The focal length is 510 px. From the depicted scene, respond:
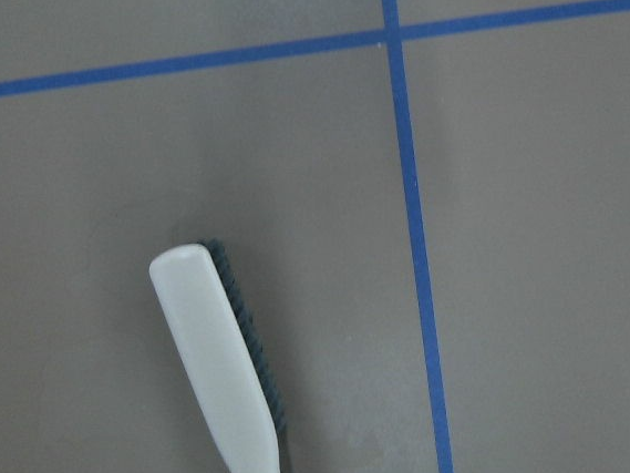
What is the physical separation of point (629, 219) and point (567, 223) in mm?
42

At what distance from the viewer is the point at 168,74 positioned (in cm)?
35.5

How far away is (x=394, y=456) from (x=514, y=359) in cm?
10.8

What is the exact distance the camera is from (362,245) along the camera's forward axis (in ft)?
1.153

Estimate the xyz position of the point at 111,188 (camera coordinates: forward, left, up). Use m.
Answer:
(0.360, 0.141, 0.033)

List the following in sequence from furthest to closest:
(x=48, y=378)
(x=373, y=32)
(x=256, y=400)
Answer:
(x=48, y=378) → (x=373, y=32) → (x=256, y=400)

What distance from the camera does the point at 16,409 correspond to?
0.370 meters

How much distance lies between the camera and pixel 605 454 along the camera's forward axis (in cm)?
34.6

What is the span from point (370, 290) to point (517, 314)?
4.02 inches

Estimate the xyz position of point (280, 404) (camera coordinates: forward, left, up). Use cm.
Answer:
(35.7, 2.4, -11.8)

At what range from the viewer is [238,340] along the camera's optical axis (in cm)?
30.4

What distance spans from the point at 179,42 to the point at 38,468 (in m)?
0.318

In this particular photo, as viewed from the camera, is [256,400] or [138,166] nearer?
[256,400]

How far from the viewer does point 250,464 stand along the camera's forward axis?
0.309 m

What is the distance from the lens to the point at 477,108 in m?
0.344

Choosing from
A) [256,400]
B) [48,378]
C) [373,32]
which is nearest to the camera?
[256,400]

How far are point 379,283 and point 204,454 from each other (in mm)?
174

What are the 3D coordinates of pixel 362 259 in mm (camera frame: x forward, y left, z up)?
(352, -33, -16)

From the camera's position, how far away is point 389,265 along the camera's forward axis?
351mm

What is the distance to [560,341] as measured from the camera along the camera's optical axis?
1.133 feet

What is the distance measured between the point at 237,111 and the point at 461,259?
18.4 cm

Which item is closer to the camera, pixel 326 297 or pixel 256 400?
pixel 256 400
